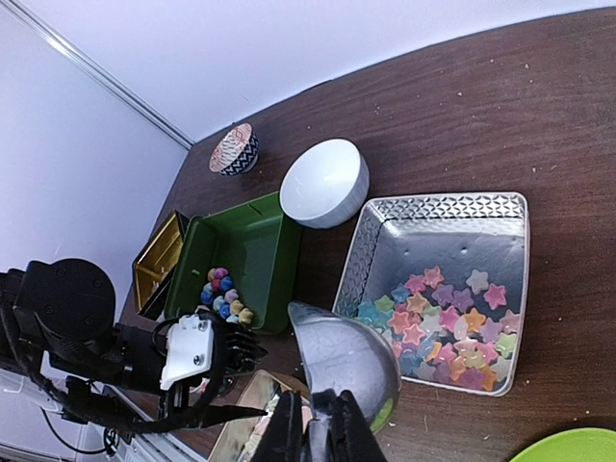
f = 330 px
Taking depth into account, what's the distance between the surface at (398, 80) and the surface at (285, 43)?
10.3 inches
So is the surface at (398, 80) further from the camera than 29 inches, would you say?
no
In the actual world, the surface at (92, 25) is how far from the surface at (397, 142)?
32.0 inches
